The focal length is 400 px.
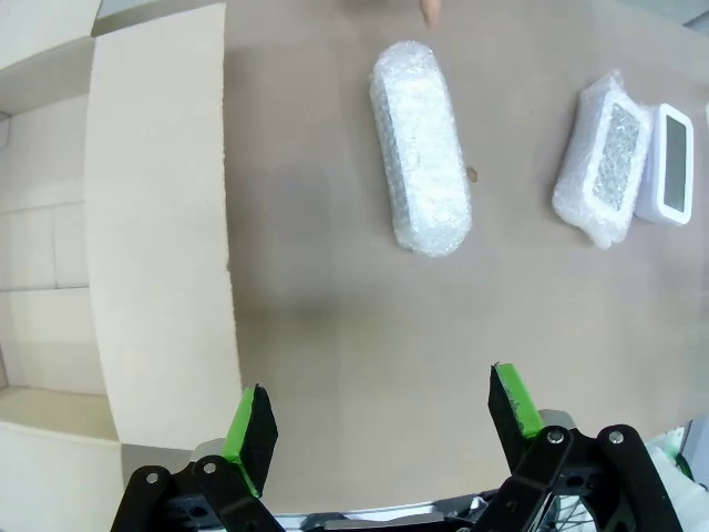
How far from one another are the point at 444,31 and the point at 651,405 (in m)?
0.534

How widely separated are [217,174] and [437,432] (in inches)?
13.01

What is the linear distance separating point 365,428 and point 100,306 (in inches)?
10.94

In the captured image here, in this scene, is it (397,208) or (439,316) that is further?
(439,316)

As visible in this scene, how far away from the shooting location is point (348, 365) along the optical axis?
15.22 inches

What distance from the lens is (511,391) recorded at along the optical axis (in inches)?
4.60

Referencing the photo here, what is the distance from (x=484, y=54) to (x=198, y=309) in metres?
0.370

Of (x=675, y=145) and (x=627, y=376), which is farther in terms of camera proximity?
(x=627, y=376)

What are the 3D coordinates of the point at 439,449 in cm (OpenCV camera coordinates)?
(9.2, 19.4, 40.0)

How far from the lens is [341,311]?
382 millimetres

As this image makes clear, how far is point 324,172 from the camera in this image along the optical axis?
371 mm

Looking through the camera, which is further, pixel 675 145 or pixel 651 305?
pixel 651 305

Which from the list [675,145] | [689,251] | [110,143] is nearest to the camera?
[110,143]

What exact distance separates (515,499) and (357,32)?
41.1cm

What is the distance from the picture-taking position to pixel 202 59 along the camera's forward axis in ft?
0.813

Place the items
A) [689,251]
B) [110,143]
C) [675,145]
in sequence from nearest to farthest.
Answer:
[110,143] < [675,145] < [689,251]

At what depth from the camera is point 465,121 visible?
373 millimetres

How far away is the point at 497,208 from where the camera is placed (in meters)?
0.382

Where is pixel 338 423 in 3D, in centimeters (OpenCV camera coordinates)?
(-1.6, 15.8, 39.1)

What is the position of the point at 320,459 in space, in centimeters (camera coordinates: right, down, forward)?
(-3.6, 20.1, 39.4)

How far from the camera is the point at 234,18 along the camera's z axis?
0.353 meters

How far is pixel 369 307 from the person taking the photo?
383mm

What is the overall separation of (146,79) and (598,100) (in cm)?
41.7
